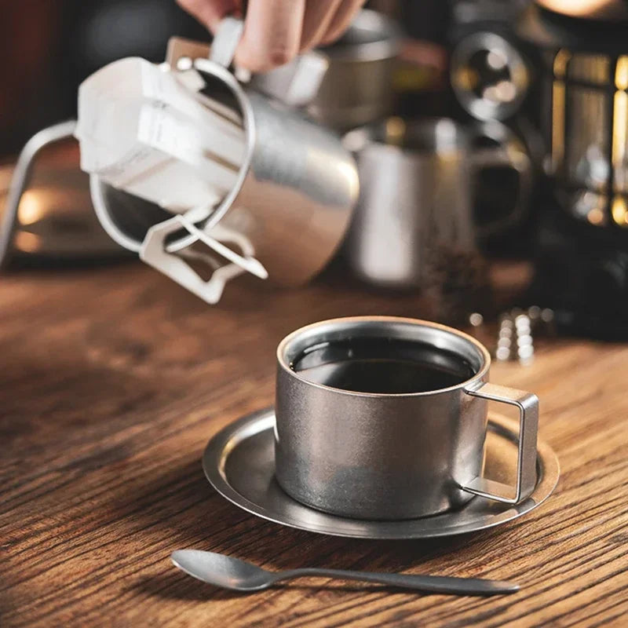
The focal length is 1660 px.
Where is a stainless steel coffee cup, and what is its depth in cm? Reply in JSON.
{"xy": [392, 429], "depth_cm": 62.6}
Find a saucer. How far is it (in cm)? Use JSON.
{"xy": [268, 502], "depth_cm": 65.8}
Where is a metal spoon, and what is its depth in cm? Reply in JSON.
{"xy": [262, 578], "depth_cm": 62.1}
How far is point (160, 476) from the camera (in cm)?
70.7
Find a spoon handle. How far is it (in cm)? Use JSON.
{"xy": [414, 582], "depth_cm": 61.5}
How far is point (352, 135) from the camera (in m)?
0.943
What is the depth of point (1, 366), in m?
0.821
